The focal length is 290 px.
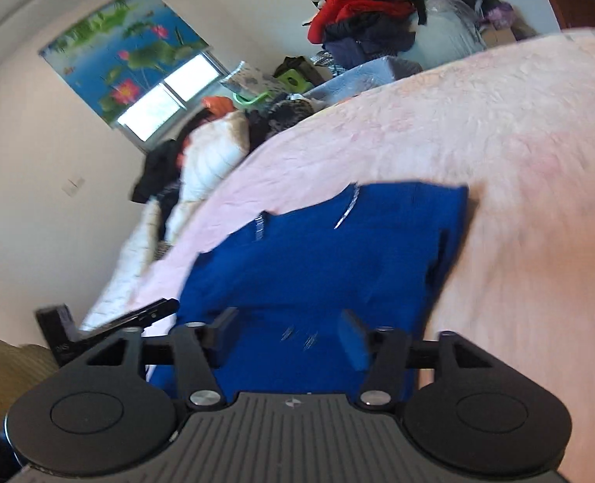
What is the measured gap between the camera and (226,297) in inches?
15.53

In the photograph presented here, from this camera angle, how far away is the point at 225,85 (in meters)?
2.064

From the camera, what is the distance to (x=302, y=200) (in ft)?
1.480

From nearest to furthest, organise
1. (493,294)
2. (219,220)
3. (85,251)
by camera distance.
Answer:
(493,294), (219,220), (85,251)

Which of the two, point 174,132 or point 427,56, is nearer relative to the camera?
point 427,56

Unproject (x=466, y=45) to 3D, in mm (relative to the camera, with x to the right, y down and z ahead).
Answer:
(902, -1046, 1075)

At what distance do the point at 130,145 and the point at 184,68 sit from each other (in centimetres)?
86.1

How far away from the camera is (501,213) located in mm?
204

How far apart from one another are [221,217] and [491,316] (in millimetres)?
596

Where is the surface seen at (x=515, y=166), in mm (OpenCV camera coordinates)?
(213, -74, 216)

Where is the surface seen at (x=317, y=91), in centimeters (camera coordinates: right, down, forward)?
(7.3, -53.0, 92.1)

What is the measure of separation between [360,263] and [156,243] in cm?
102.7

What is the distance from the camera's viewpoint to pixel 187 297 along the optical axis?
17.97 inches

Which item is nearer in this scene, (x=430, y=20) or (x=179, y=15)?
(x=430, y=20)

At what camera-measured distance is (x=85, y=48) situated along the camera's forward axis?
4.956 feet

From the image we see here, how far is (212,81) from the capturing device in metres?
2.268

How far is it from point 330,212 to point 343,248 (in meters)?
0.082

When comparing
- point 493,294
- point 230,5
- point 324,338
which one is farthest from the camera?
point 230,5

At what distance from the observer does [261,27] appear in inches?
87.07

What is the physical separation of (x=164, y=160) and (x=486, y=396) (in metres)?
1.350

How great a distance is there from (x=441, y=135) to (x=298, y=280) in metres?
0.258

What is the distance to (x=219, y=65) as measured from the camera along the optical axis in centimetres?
226.8

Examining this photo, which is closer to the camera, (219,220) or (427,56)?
(219,220)
